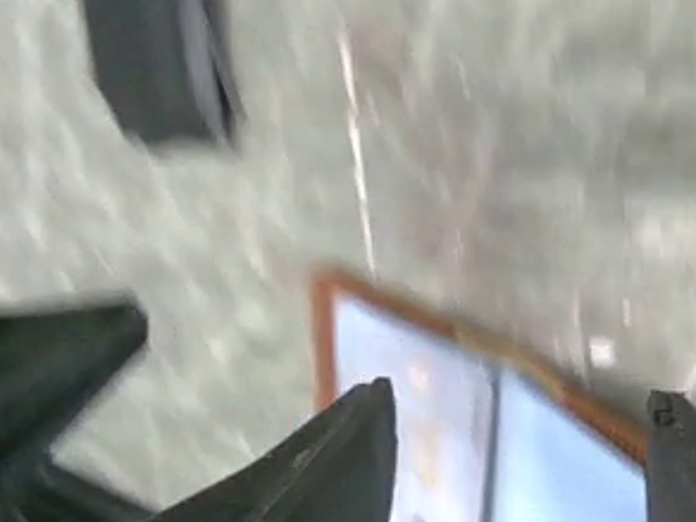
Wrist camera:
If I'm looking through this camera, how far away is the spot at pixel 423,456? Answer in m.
Estimated at 0.326 m.
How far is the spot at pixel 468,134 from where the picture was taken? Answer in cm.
The depth is 28.3 cm.
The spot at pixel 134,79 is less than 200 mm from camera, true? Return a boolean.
false
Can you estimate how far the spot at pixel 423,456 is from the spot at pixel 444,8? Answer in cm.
About 13.8 cm, straight-line.
